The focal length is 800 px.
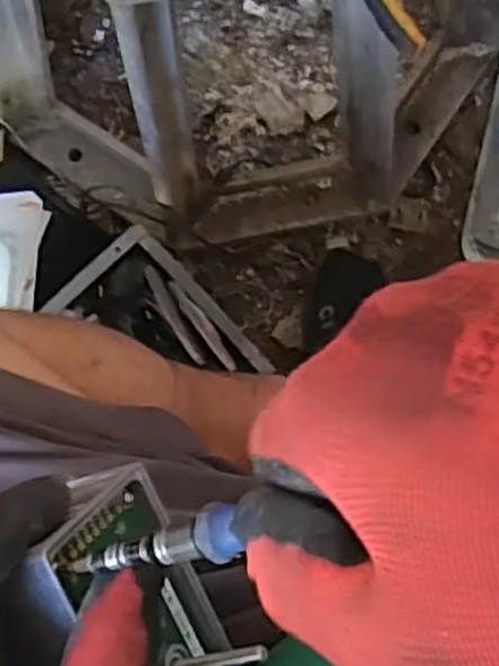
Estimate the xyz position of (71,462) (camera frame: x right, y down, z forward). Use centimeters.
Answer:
(-8.9, 6.5, 40.2)

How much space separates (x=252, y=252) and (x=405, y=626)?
0.675 meters

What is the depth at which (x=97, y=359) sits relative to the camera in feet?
1.603

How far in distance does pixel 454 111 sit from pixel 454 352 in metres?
0.694

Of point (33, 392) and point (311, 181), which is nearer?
point (33, 392)

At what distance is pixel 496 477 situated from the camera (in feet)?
0.490

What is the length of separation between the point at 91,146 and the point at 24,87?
9.0 cm

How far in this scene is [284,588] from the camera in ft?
0.590

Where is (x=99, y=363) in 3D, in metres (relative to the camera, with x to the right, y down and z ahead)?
(-0.091, 0.018, 0.486)

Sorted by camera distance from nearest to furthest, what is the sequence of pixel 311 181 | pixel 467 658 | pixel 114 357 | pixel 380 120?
pixel 467 658 < pixel 114 357 < pixel 380 120 < pixel 311 181

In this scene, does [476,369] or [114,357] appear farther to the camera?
[114,357]

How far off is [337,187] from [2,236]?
0.313m

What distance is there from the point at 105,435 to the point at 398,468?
27.7 cm

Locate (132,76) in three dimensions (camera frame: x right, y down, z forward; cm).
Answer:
(-7.6, -16.8, 52.7)

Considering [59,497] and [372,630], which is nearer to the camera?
[372,630]

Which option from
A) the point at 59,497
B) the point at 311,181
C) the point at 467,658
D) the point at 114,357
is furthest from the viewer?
the point at 311,181

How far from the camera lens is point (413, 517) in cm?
15.3

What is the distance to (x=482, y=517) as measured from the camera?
14.8cm

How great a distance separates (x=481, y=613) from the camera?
0.484 feet

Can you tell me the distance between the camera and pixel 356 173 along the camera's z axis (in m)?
0.753

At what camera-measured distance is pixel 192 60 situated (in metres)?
0.825

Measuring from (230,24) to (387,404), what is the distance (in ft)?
2.492

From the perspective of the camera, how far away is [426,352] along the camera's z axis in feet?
0.557
